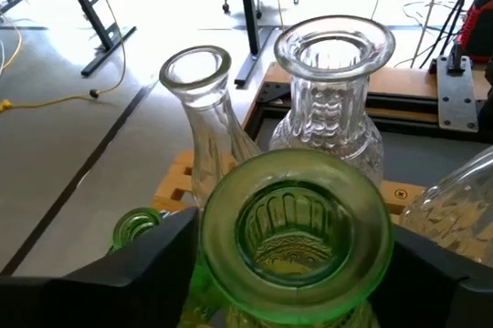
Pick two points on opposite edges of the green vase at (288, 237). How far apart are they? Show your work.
Actual size ≈ 4.8 cm
Edge pixels: (201, 238), (392, 237)
Apparent size = sqrt((392 - 201)^2 + (238 - 237)^2) = 191 px
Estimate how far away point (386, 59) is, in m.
0.113
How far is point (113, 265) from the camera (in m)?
0.062
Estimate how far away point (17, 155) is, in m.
1.953
